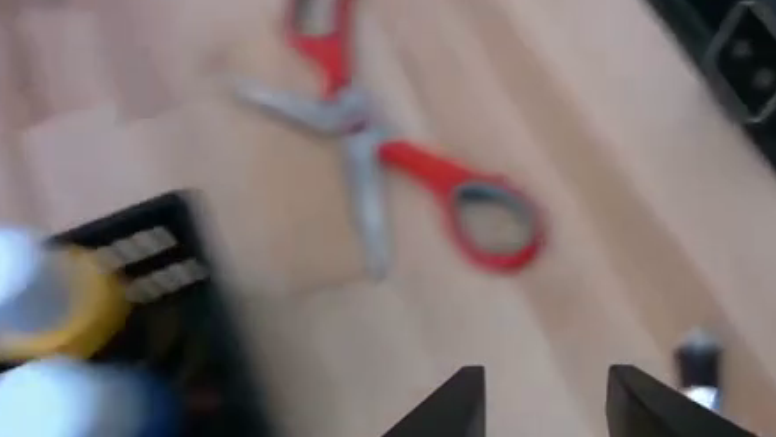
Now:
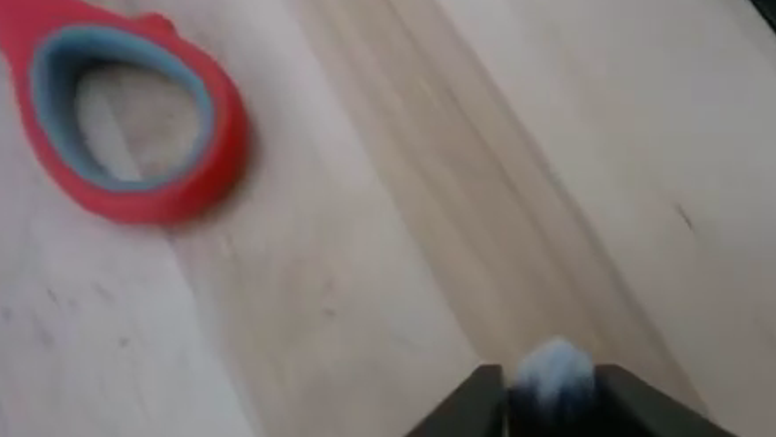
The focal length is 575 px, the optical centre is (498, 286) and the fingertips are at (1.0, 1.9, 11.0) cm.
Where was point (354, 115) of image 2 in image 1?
[587, 224]
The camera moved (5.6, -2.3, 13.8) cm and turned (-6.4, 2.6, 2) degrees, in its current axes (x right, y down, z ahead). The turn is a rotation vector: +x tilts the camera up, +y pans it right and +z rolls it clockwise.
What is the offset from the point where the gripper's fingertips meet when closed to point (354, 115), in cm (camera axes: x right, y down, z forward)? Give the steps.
In image 1: (587, 224)
Lens distortion: small
With the camera's turn undone = (587, 224) rotated by (6.4, -2.6, -2) degrees = (558, 156)
Shift in x = 558 - 354 = 204 px
Pixels from centre = 558 - 498 = 60 px
Depth = (focal length * move right - pixels from centre * move ahead) / shift = (575 * 5.6 - 60 * 13.8) / 204 = (3220 - 828) / 204 = 2392 / 204 = 11.7 cm
Right of the camera = (x - centre x) * depth / focal length = (354 - 498) * 11.7 / 575 = -2.9 cm
Down from the camera = (y - centre y) * depth / focal length = (115 - 286) * 11.7 / 575 = -3.5 cm
Offset = (right, down, depth) - fingertips = (-2.9, -3.5, 11.7) - (1.0, 1.9, 11.0) = (-3.9, -5.4, 0.7) cm
Would the fingertips close on that exact spot? no
